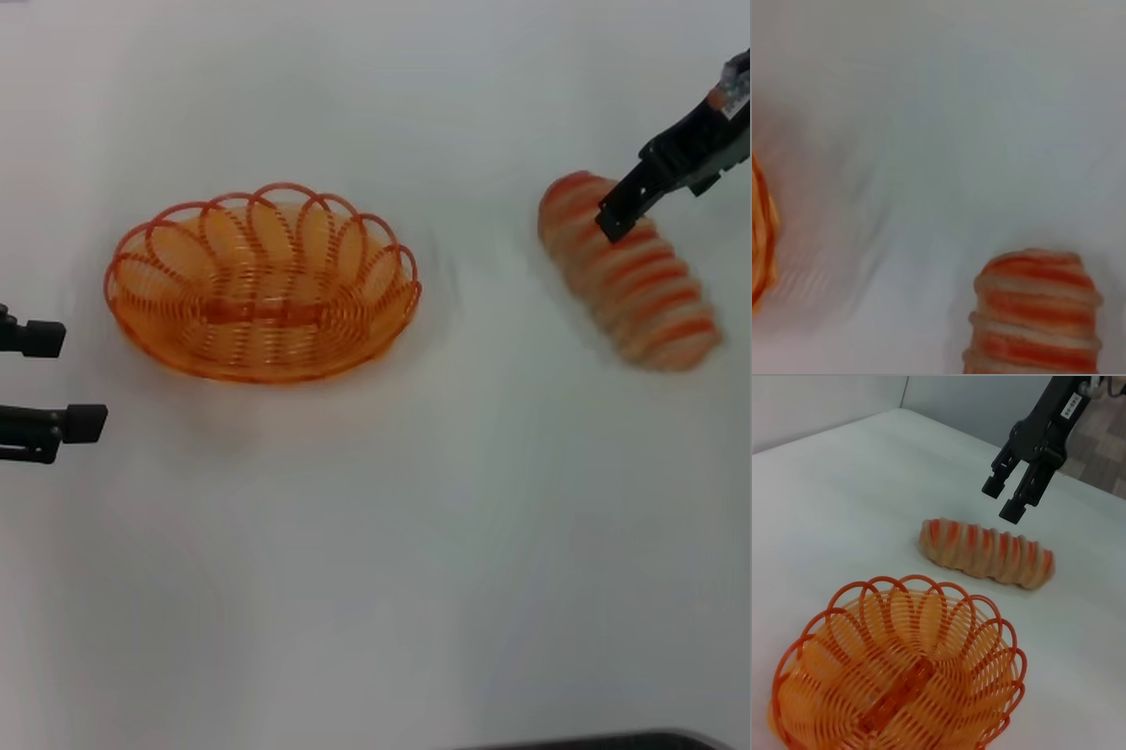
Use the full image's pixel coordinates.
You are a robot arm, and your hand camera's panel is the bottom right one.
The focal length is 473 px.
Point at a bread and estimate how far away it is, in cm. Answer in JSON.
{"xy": [985, 551], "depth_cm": 44.8}
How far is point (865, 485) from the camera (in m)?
0.567
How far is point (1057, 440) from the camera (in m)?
0.444
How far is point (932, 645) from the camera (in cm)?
34.6
